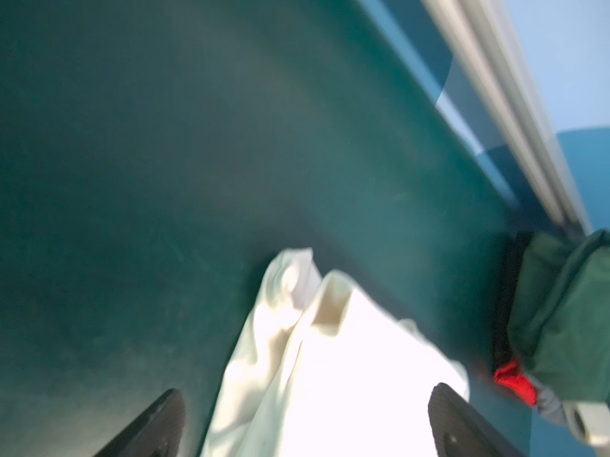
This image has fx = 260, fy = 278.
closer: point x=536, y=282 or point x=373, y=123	Point x=373, y=123.
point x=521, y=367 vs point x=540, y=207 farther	Point x=540, y=207.
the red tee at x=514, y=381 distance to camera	38.1 centimetres.
